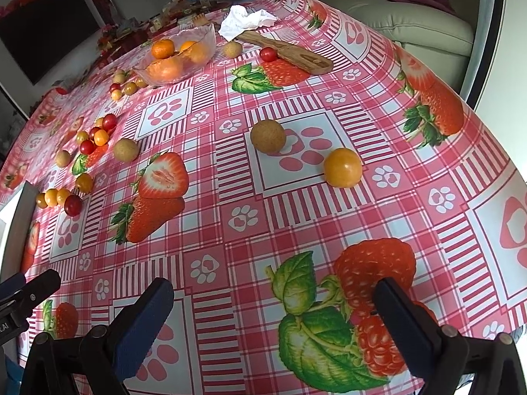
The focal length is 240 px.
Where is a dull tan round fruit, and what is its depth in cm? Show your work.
Location: (269, 136)
Endpoints: (250, 136), (286, 136)
Apparent size = 286 - 250 = 36 px
Actual size ≈ 2.5 cm
Depth = focal length * actual size / apparent size = 240 * 2.5 / 36 = 16.7 cm
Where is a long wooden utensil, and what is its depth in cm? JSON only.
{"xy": [305, 59], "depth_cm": 21.8}
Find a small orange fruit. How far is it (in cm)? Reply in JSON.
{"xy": [163, 49], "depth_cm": 26.5}
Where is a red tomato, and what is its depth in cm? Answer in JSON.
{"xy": [269, 54], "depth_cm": 23.4}
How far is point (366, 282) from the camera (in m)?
0.115
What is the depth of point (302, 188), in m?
0.153
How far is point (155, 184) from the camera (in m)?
0.183
